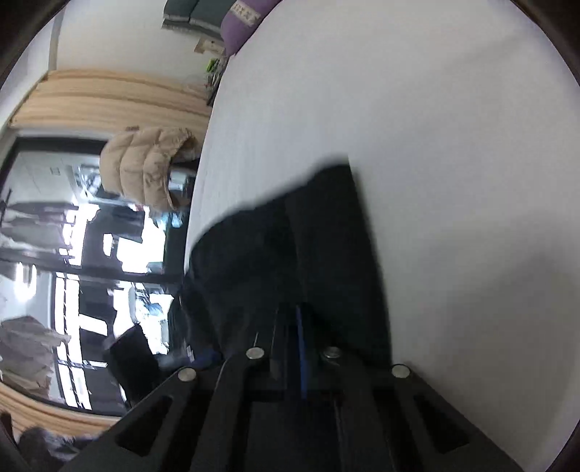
> the spot at [167, 260] further than 50 cm from cam
Yes
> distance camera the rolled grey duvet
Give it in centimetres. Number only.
No rolled grey duvet in view
> Locate a tan puffer jacket with one point.
[145, 166]
